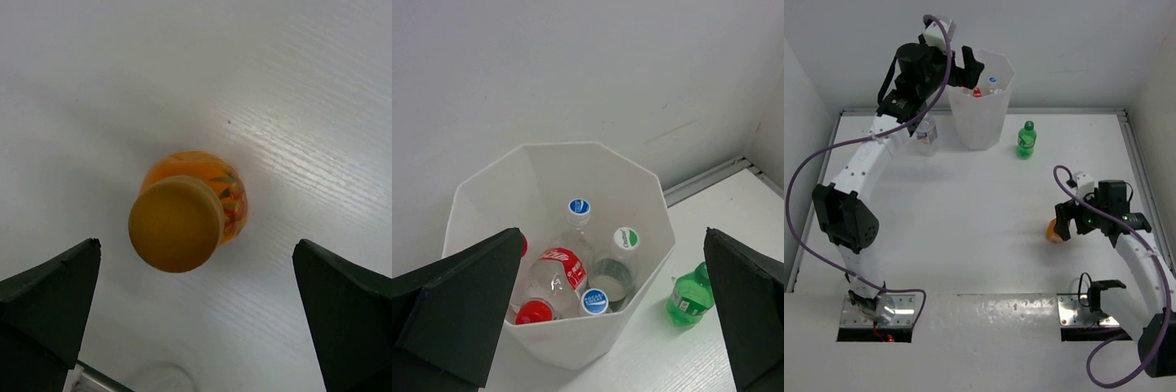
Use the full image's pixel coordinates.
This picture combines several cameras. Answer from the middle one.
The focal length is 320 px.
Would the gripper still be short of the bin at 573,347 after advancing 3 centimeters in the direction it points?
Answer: No.
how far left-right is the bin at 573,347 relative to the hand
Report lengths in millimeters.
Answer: Left by 46 millimeters.
